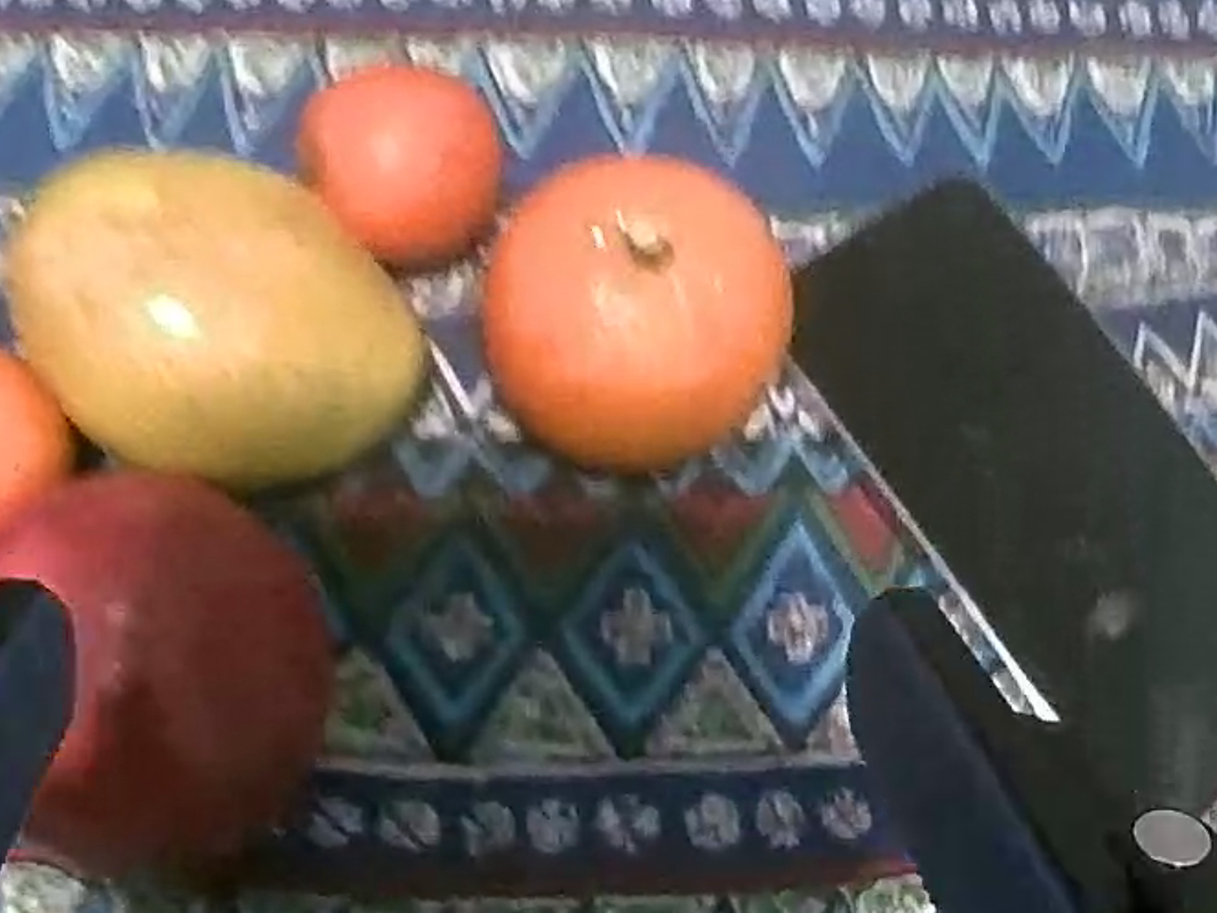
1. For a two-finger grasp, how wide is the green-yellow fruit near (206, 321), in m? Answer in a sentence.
From the image, the width of the green-yellow fruit near (206, 321) is estimated at 0.076 m.
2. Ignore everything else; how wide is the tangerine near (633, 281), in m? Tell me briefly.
Measured across, the tangerine near (633, 281) comes to 0.059 m.
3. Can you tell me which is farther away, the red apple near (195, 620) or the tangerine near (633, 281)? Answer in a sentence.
Of the two, the red apple near (195, 620) and the tangerine near (633, 281), the farther is the tangerine.
